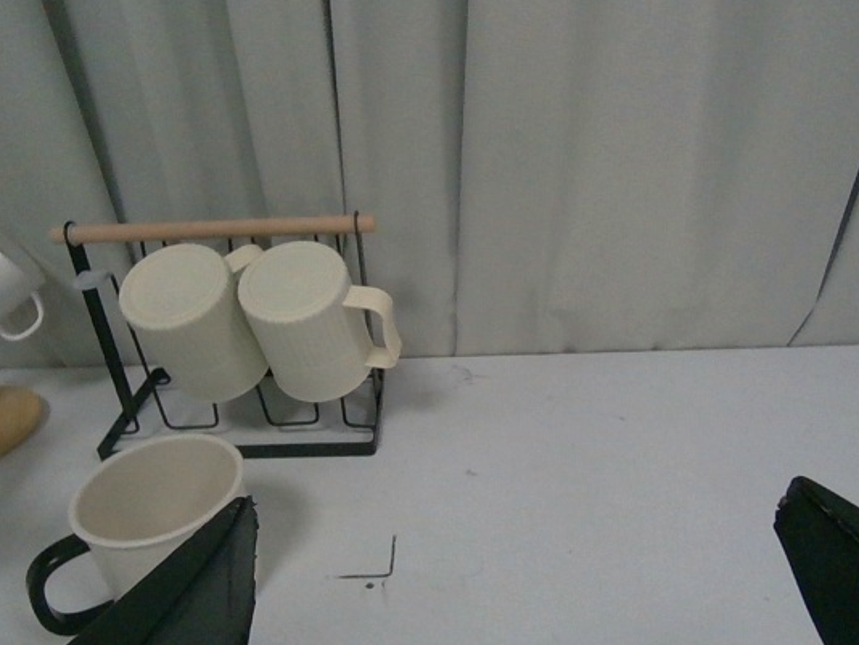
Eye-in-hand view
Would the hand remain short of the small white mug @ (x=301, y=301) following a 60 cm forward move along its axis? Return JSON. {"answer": false}
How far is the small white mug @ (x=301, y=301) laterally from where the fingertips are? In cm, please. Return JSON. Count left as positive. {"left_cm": 10.1}
